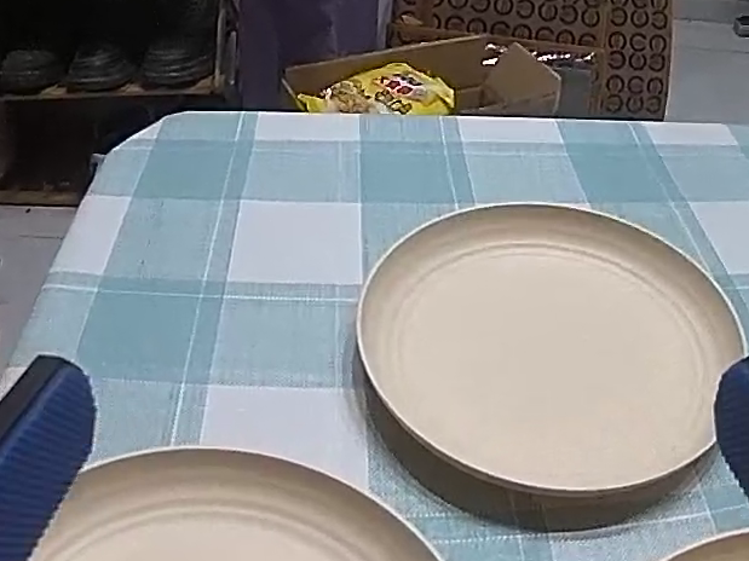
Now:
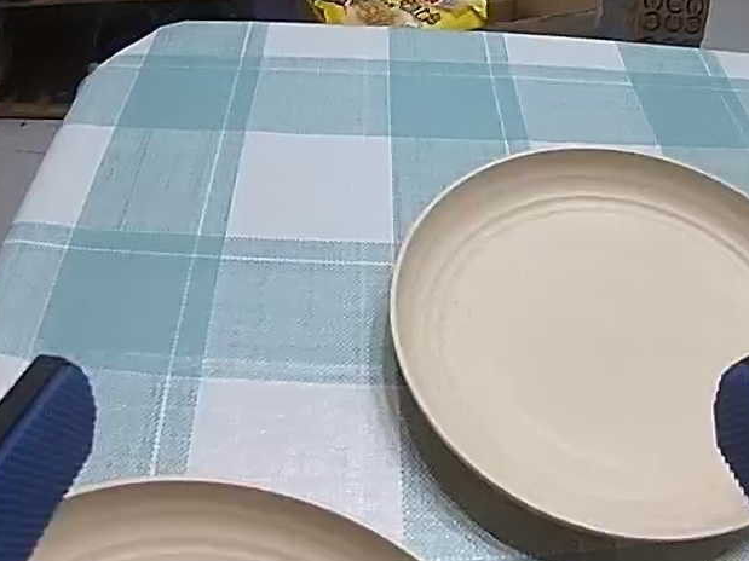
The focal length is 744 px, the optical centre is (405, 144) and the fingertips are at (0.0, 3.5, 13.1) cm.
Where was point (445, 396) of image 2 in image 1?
[404, 394]
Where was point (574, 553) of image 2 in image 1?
[508, 511]
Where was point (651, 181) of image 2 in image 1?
[576, 229]
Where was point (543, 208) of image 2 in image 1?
[485, 253]
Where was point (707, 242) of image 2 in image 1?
[622, 275]
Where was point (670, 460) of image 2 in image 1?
[590, 438]
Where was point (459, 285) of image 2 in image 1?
[413, 314]
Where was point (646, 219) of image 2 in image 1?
[571, 259]
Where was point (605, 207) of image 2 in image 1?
[536, 251]
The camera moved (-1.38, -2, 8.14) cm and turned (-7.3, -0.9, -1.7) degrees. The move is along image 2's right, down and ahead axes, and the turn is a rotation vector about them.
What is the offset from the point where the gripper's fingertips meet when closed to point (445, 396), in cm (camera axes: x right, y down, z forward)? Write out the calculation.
Match in image 1: (404, 394)
Lens distortion: small
Corrected for the turn = (404, 394) rotated by (7.3, 0.9, 1.7) degrees = (410, 292)
Parallax in y = 292 - 396 = -104 px
Pixels from centre = 292 - 144 = 148 px
Depth = (focal length · move down - pixels from centre · move ahead) / parallax = (744 · (-2) - 148 · 8.14) / (-104) = (-1488 - 1204.72) / (-104) = -2692.72 / (-104) = 25.9 cm
Right of the camera ≈ 1.4 cm
Down from the camera ≈ 9.2 cm
Offset = (right, down, depth) - fingertips = (1.4, 9.2, 25.9) - (0.0, 3.5, 13.1) = (1.4, 5.7, 12.8) cm
Between the fingers? no
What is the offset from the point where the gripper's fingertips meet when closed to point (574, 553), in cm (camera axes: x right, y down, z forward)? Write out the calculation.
Match in image 1: (508, 511)
Lens distortion: too large to triangulate
Depth by eye ≈ 22.3 cm
Right of the camera ≈ 5.8 cm
Down from the camera ≈ 14.1 cm
Offset = (right, down, depth) - fingertips = (5.8, 14.1, 22.3) - (0.0, 3.5, 13.1) = (5.8, 10.6, 9.2) cm
Between the fingers? no
